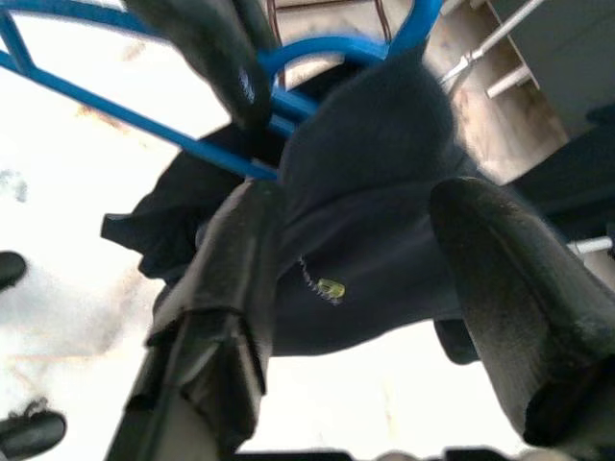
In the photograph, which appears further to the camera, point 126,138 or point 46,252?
point 126,138

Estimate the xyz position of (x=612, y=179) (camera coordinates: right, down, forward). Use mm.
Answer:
(707, -111, 897)

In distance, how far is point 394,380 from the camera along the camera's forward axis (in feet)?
3.297

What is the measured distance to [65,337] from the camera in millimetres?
721

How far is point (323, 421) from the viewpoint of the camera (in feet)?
2.940

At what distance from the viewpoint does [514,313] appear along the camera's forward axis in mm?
66

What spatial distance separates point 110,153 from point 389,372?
85.8 cm

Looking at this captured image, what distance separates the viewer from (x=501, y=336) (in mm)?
71

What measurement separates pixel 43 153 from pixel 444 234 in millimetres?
920

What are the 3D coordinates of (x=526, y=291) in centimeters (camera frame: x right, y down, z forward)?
(3.5, 1.1, 6.3)

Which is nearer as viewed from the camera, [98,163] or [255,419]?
[255,419]

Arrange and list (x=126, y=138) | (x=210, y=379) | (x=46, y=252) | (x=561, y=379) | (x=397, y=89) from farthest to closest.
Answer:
(x=126, y=138) → (x=46, y=252) → (x=397, y=89) → (x=210, y=379) → (x=561, y=379)

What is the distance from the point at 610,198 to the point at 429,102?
3.318ft

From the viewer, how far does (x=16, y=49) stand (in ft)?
0.643

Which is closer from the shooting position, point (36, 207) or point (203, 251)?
point (203, 251)

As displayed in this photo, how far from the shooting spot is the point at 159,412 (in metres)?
0.080

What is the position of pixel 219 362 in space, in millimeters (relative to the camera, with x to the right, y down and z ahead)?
(-20, 31, 88)

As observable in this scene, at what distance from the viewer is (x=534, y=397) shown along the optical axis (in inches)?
2.54

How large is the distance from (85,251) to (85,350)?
0.629ft

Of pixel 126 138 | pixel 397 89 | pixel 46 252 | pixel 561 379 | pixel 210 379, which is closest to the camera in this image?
pixel 561 379

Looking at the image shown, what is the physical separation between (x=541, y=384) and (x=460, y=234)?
0.034 metres

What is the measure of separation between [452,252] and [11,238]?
0.869 metres

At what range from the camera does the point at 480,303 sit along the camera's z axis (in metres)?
0.078
